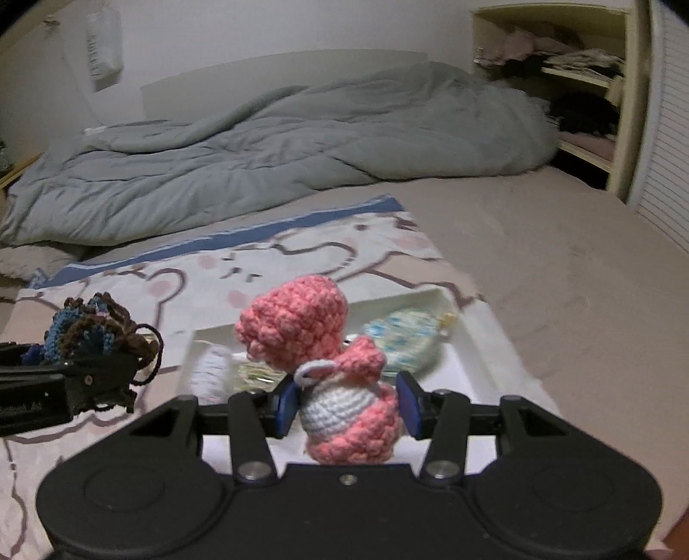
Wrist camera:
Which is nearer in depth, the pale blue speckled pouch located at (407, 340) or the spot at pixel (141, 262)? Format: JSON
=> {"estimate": "pale blue speckled pouch located at (407, 340)"}
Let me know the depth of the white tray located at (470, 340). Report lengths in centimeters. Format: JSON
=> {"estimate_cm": 32.0}
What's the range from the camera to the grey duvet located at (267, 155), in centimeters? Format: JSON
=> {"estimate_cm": 74.1}
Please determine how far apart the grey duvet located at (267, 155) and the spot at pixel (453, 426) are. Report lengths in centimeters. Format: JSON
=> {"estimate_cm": 81.3}
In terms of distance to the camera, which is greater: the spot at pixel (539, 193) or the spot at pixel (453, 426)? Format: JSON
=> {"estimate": "spot at pixel (539, 193)"}
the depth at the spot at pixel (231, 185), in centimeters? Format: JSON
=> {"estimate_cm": 71.5}
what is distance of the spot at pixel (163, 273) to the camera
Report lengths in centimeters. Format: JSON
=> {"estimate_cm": 53.0}
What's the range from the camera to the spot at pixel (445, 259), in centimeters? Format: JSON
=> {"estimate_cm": 52.5}
